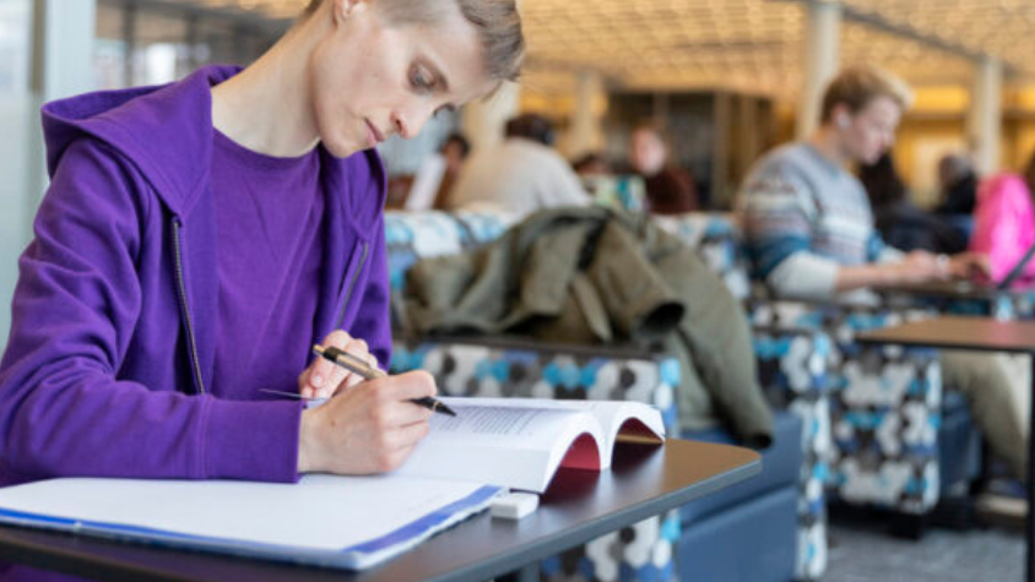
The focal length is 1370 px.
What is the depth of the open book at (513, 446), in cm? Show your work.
Opposite edges: (426, 434), (664, 441)
Real span ≈ 22.3 cm
Apparent span = √((664 - 426)² + (441 - 434)²) = 238 px
Distance = focal length × real span / apparent span = 1370 × 22.3 / 238 = 128.4 cm
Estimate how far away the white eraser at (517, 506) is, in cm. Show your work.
Opposite edges: (489, 505), (539, 505)
Real span ≈ 4.1 cm
Apparent span = 539 - 489 = 50 px
Distance = focal length × real span / apparent span = 1370 × 4.1 / 50 = 112.3 cm
